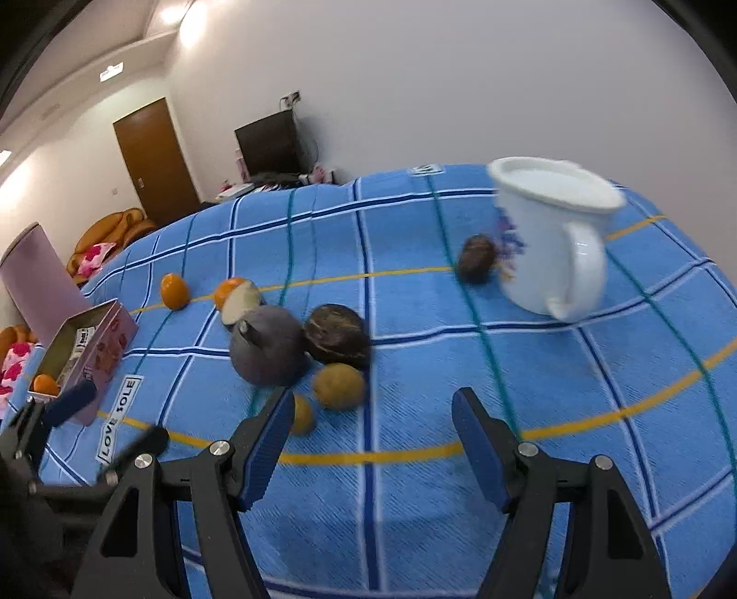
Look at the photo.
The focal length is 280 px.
Cropping away the half of the image with the white enamel mug, which half would be kept, right or left?
left

In pixel coordinates, is x of the white enamel mug minus x of the yellow-brown fruits negative or positive?
positive

If you nudge a selection box from the dark round fruit seen at x=478, y=258 to the dark brown fruit seen at x=337, y=341 on this image using arrow keys, do you press right or left?
left

If the wrist camera rolled 180 degrees about its lens axis, on which side of the yellow-brown fruits would the dark round fruit seen at x=478, y=258 appear, left or right?
left

If a scanner read this picture from top to bottom, which of the white enamel mug or the yellow-brown fruits would get scanned first?
the white enamel mug

